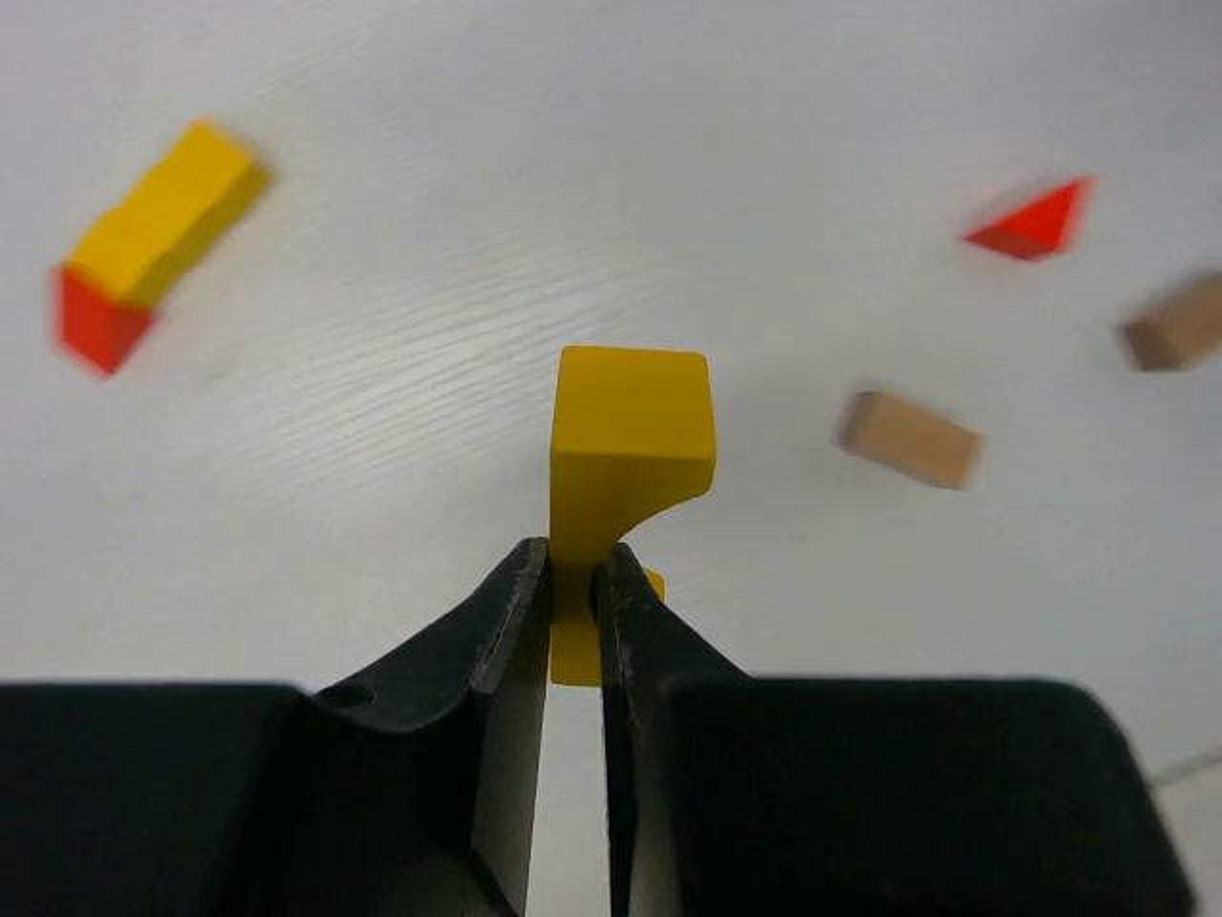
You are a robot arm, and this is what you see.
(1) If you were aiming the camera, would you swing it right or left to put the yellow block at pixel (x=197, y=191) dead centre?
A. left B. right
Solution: A
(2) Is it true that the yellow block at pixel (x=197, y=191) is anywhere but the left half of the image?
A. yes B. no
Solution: B
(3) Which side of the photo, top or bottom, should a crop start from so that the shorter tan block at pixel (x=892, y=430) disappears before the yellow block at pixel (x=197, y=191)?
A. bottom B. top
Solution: A
